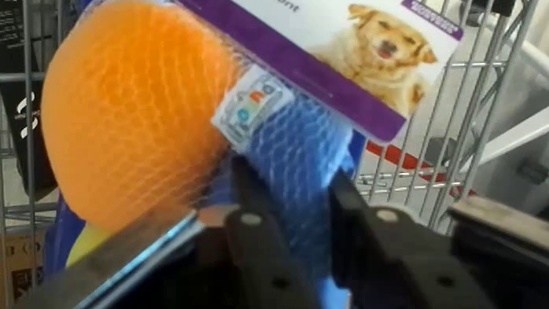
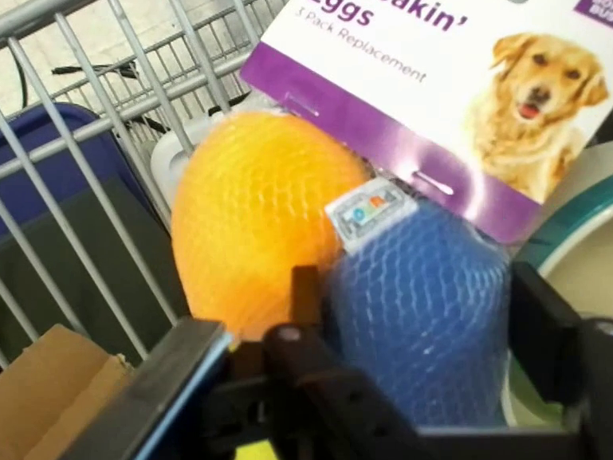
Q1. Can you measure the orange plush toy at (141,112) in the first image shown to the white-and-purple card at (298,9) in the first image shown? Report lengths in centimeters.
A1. That's roughly 5.6 cm.

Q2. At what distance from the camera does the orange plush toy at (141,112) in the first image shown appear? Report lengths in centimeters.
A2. Maybe 15.2 cm.

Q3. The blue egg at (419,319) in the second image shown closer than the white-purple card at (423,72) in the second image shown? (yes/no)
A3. Yes

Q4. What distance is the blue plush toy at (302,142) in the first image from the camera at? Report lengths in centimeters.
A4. Approximately 15.1 cm.

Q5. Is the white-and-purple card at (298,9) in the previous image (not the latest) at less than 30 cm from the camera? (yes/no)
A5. Yes

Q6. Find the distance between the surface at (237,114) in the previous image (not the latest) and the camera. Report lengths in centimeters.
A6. 15.1 cm from the camera.

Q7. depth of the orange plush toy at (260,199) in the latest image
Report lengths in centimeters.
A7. Roughly 16.2 cm.

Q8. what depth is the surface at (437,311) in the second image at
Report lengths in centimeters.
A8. Around 14.4 cm.

